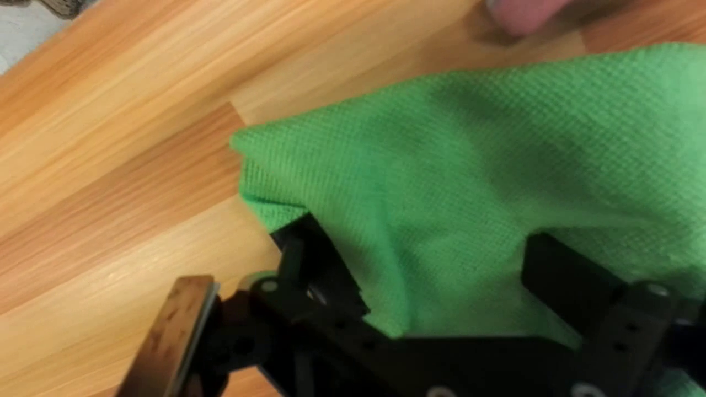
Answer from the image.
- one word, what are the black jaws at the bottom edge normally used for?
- Gripping
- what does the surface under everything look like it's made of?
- Wood or wood-look laminate
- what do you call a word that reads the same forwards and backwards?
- A palindrome
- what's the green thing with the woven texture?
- It's a piece of cloth, like a towel.
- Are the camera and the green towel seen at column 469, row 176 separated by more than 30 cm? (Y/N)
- N
